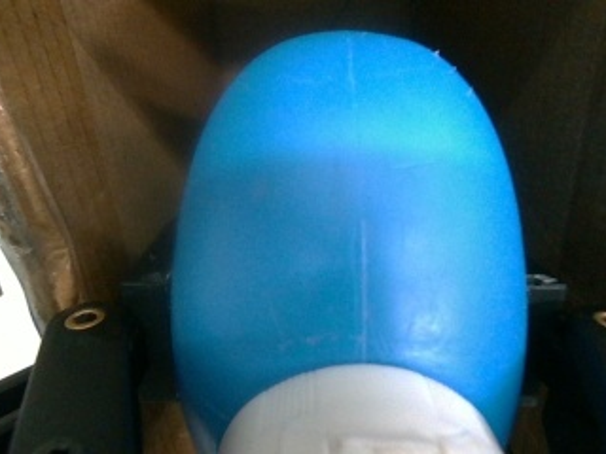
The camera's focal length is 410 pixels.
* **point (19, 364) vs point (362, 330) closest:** Point (362, 330)
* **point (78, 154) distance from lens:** 69 mm
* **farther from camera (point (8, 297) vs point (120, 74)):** Point (8, 297)
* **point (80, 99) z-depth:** 70 mm
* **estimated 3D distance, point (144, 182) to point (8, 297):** 255 mm
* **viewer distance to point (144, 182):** 85 mm
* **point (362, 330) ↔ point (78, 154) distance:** 55 mm
